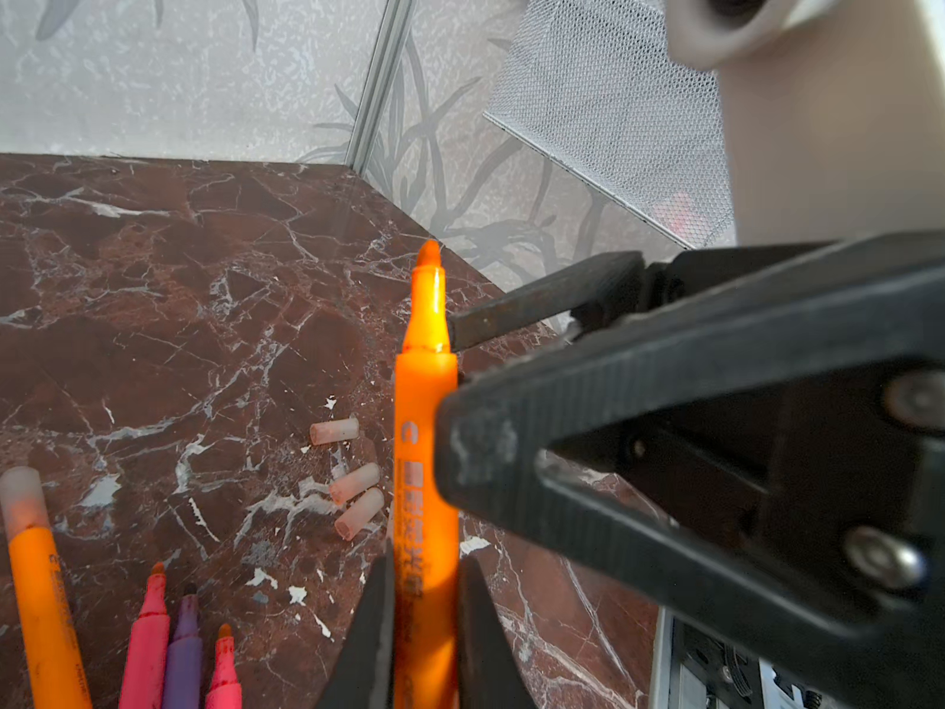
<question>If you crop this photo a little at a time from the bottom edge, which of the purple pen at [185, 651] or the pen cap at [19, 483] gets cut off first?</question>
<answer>The purple pen</answer>
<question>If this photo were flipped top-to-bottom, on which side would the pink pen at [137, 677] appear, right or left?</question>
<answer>Left</answer>
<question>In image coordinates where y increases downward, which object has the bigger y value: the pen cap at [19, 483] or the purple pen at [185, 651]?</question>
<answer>The purple pen</answer>
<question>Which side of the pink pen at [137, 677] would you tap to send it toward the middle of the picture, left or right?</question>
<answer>Left</answer>
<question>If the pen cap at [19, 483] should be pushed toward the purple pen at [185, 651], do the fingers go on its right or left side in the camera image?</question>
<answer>Left</answer>
